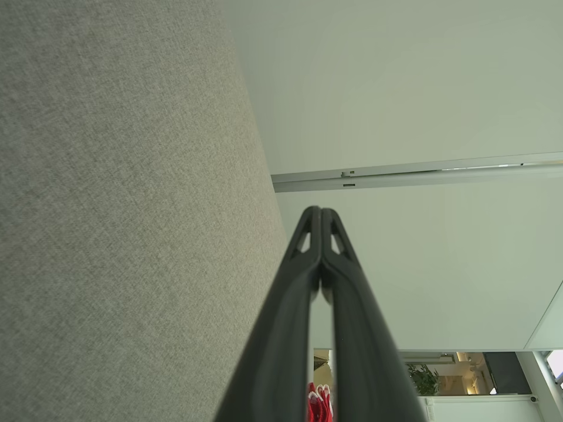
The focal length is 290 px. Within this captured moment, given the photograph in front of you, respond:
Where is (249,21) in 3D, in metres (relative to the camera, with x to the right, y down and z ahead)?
(-0.060, -0.351, 0.524)

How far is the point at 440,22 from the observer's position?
453mm

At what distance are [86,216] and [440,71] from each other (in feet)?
1.950

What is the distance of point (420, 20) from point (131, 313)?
58.0 centimetres

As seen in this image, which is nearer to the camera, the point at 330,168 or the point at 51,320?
the point at 51,320

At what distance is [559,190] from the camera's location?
61.7 cm

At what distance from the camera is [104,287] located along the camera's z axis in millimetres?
157

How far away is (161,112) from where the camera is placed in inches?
7.81

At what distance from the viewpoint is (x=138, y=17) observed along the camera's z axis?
0.590 feet

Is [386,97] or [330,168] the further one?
[330,168]

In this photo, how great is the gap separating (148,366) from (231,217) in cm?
14.2

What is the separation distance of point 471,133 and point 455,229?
0.985ft

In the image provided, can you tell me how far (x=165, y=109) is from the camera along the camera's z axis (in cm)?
20.2

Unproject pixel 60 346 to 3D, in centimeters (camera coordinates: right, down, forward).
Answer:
(-10.0, 6.2, 13.7)

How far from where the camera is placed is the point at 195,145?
23.6 centimetres

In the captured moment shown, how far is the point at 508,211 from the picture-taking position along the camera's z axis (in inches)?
27.09

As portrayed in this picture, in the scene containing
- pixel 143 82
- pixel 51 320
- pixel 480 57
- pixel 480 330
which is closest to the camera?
pixel 51 320

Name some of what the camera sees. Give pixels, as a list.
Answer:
- garment (319, 407)
